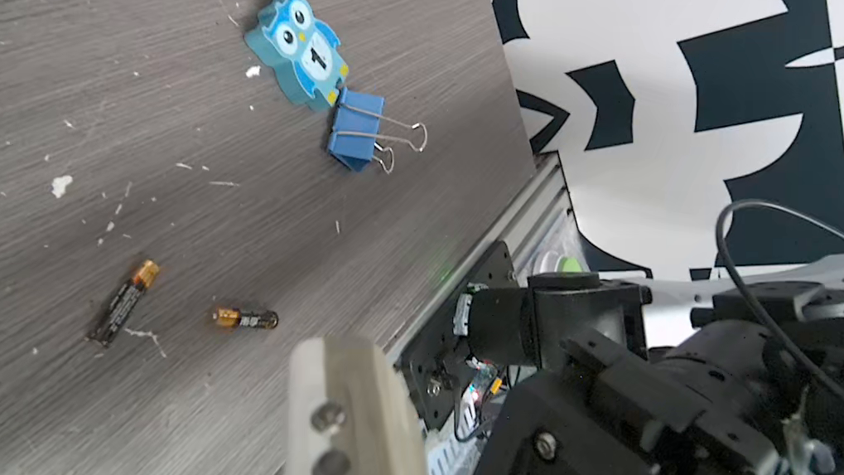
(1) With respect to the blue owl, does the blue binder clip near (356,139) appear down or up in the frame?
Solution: down
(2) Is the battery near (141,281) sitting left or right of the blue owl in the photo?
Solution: left
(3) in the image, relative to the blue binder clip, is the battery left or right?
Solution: left
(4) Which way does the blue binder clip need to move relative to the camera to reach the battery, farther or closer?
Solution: closer
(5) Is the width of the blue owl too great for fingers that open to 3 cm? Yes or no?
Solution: yes
